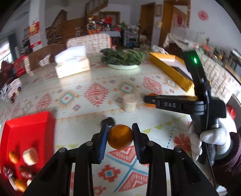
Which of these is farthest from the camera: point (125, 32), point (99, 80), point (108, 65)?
point (125, 32)

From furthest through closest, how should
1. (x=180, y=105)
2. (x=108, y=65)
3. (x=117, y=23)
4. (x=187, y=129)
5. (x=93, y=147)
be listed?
(x=117, y=23)
(x=108, y=65)
(x=187, y=129)
(x=180, y=105)
(x=93, y=147)

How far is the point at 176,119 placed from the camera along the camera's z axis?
0.671ft

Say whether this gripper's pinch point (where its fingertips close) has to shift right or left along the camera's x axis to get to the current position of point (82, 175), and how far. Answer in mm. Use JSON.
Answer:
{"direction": "left", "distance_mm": 24}

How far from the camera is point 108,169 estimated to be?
12.8 centimetres

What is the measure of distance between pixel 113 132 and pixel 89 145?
4.1 cm

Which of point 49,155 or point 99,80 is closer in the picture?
point 49,155

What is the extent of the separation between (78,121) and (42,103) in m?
0.168

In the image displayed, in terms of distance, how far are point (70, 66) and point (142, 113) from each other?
315mm

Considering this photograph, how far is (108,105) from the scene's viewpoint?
0.232 meters

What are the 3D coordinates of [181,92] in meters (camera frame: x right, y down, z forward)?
(0.223, -0.033, 0.285)

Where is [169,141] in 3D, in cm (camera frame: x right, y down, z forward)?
(10.5, 8.5, 16.5)

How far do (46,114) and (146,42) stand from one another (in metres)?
3.689

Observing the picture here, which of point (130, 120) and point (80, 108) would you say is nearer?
point (130, 120)

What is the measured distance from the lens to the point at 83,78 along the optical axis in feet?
1.046

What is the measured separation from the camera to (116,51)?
0.381 metres

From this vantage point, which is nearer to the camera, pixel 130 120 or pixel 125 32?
pixel 130 120

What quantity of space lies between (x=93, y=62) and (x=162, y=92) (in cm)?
35.9

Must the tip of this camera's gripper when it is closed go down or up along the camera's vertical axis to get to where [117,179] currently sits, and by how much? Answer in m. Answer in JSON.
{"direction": "down", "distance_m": 0.096}

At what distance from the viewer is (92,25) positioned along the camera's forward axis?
6.148ft

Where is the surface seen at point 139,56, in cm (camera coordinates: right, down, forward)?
(9.0, -20.7, 37.8)

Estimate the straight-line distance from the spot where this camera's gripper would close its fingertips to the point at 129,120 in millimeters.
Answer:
75

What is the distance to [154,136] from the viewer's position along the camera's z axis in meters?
0.175

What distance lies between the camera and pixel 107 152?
0.152m

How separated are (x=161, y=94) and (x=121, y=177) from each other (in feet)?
0.824

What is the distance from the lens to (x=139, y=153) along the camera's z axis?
0.072m

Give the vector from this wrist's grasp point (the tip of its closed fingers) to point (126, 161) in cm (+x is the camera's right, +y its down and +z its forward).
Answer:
(1.2, 7.1, 1.0)
